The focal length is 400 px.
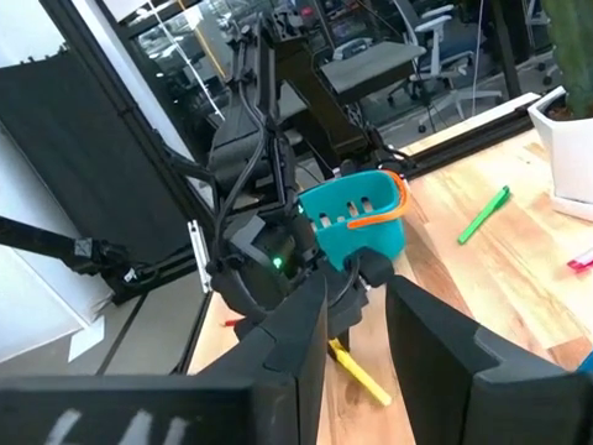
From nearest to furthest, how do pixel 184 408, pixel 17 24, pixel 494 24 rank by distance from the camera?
1. pixel 184 408
2. pixel 494 24
3. pixel 17 24

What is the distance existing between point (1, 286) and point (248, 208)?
11.297ft

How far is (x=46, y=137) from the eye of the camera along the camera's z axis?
296.8 centimetres

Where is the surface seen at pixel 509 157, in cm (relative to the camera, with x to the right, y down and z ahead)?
(38.2, -11.6, 69.1)

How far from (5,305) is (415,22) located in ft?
12.244

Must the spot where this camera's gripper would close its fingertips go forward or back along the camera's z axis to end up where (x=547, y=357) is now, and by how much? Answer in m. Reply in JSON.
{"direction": "forward", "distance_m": 0.253}

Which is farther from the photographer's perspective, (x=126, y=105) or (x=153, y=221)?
(x=153, y=221)

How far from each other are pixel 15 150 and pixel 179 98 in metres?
1.369

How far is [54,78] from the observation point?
10.084 ft

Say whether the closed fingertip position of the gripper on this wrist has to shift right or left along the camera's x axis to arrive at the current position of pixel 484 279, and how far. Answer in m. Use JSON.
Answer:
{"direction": "right", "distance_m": 0.215}

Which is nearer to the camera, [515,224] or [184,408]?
[184,408]

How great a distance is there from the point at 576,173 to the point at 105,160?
10.791 ft

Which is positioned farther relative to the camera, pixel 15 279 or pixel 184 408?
pixel 15 279

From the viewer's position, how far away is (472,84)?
3094 millimetres

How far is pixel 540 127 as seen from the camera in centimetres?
47.2

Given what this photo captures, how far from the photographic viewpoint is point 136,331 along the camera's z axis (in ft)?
8.922

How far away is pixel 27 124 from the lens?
114.78 inches

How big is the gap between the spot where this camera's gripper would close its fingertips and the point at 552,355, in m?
0.354

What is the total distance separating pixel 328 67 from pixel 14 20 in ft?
9.521

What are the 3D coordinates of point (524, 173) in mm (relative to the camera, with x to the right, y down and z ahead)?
(372, -80, 628)

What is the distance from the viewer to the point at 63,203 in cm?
297.4

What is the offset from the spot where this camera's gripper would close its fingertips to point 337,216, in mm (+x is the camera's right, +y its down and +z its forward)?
(57, -28, 599)

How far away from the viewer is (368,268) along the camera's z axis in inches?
15.42

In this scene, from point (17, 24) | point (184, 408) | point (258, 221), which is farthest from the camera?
point (17, 24)

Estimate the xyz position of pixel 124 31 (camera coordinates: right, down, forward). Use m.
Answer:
(-1.469, -1.634, 3.504)

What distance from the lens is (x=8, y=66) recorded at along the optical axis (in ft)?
9.620

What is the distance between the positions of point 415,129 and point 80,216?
2.690 m
